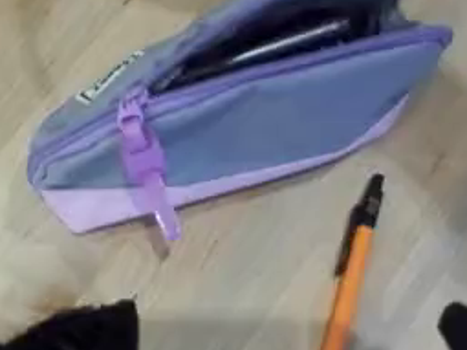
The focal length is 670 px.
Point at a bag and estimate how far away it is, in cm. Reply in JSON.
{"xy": [240, 96], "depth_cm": 30.3}
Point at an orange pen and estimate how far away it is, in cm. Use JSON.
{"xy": [347, 301], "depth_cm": 37.7}
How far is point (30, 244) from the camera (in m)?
0.388
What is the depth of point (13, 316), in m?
0.380
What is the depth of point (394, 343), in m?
0.380
